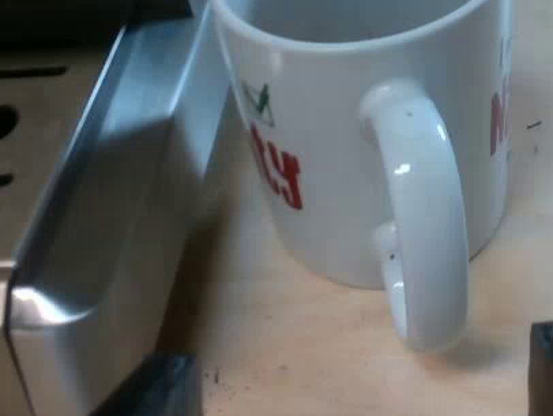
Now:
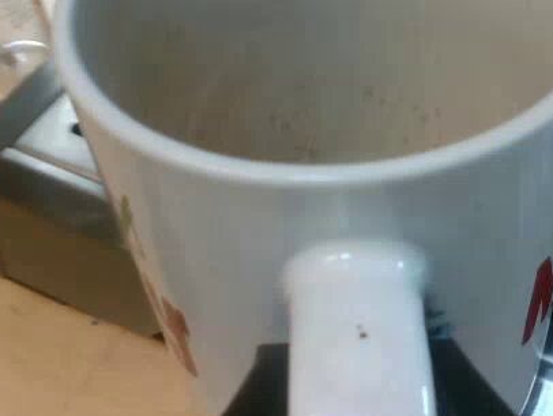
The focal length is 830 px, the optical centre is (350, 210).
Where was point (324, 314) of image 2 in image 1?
moved
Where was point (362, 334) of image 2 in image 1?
moved
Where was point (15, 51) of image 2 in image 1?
out of view
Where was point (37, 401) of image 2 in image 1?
out of view
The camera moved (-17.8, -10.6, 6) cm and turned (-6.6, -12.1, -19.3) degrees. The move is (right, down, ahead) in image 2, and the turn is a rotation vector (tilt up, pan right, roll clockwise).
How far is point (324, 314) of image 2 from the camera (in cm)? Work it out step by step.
In image 1: it moved, so can't triangulate
Estimated depth ≈ 9.8 cm
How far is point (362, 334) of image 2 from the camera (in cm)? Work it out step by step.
In image 1: it moved, so can't triangulate
Estimated depth ≈ 9.6 cm
